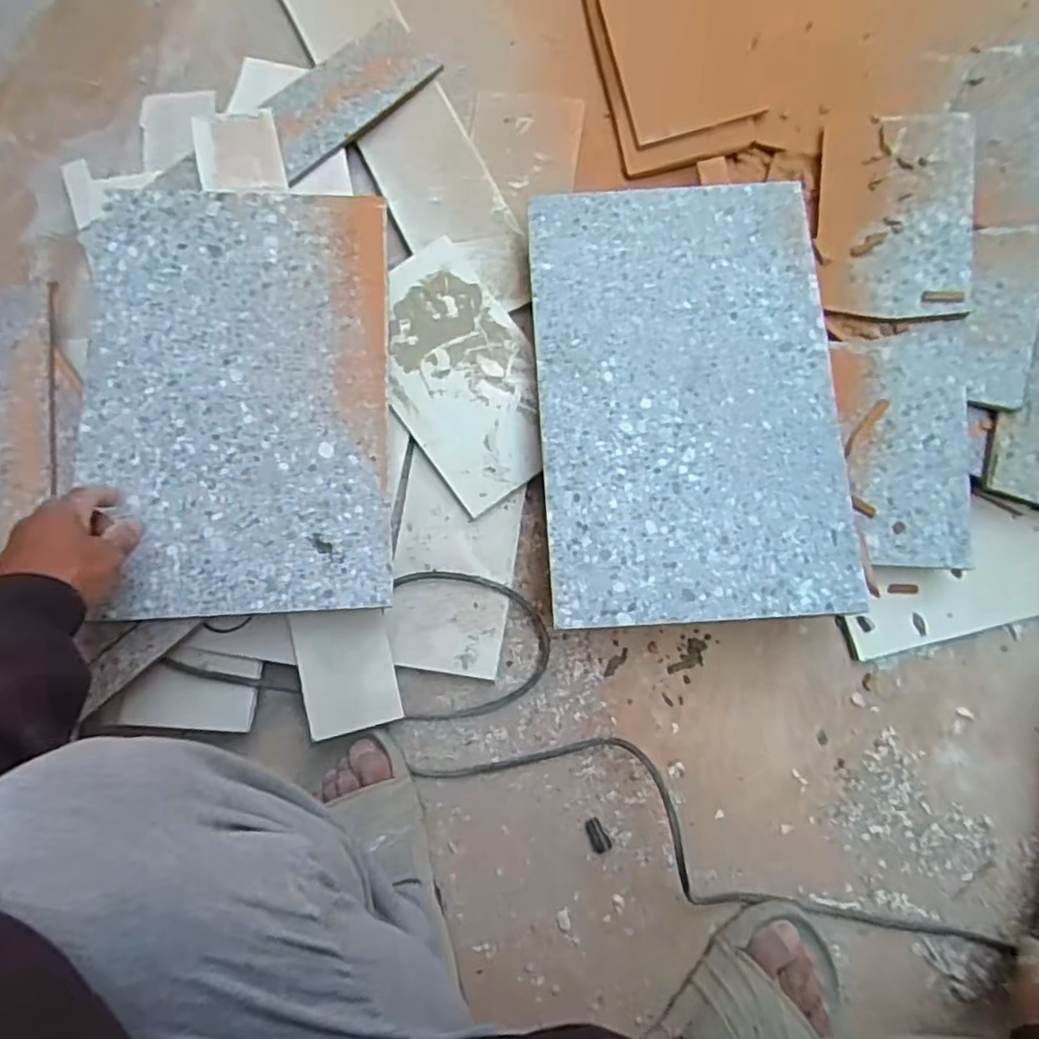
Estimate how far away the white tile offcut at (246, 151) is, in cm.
63.8
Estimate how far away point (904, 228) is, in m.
0.598
